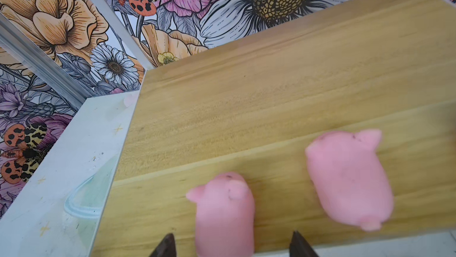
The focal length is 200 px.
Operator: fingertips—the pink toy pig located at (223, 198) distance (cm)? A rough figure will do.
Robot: 2 cm
